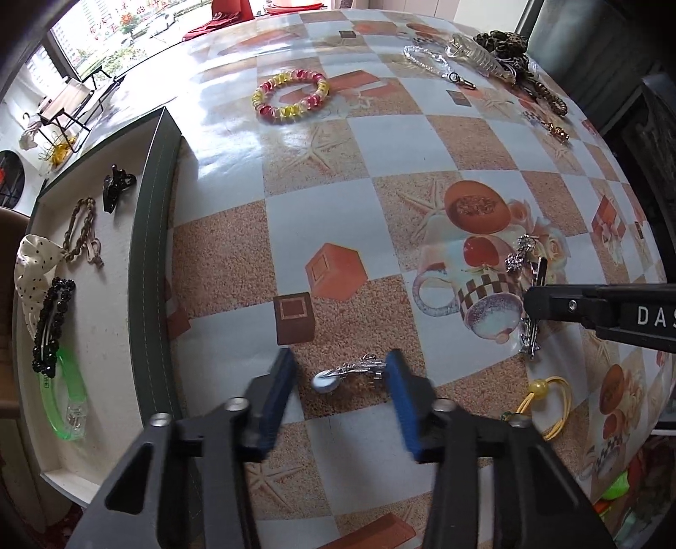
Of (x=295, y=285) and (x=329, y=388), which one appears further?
(x=295, y=285)

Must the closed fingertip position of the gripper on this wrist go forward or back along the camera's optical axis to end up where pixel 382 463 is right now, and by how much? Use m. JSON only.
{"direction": "back", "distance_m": 0.018}

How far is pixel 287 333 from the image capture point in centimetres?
12.9

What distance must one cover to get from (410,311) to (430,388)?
5.1 cm

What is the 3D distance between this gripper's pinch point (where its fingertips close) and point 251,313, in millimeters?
52

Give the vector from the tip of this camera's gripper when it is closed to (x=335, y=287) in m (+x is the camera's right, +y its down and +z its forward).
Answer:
(-0.002, -0.035, 0.005)

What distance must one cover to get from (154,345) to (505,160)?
0.907 feet

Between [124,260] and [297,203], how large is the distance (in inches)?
5.07

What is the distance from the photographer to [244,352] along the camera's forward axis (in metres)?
0.126

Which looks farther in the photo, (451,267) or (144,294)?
(451,267)

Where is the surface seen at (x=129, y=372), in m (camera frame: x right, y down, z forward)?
(-0.132, 0.052, 0.117)

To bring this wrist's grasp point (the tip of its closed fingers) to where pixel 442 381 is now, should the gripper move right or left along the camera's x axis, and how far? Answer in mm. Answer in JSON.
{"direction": "right", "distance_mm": 54}

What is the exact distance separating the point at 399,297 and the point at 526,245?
10.3 centimetres

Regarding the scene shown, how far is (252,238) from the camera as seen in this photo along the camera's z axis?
142 mm

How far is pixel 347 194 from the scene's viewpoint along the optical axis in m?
0.150

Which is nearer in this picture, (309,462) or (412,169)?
(309,462)

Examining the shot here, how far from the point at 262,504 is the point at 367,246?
16.0 centimetres

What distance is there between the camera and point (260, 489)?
10.7 centimetres

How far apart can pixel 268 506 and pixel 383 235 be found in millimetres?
171

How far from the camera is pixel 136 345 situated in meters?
0.094

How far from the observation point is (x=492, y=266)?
0.140 m

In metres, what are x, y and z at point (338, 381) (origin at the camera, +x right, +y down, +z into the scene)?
(-0.001, 0.044, 0.118)

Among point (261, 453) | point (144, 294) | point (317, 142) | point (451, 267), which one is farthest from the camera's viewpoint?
point (317, 142)

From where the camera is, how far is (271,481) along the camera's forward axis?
4.27 inches

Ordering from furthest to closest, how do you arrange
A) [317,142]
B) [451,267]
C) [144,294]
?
[317,142] > [451,267] > [144,294]

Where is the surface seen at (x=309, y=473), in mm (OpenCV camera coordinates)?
(-17, 97, 111)

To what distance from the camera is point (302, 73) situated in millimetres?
178
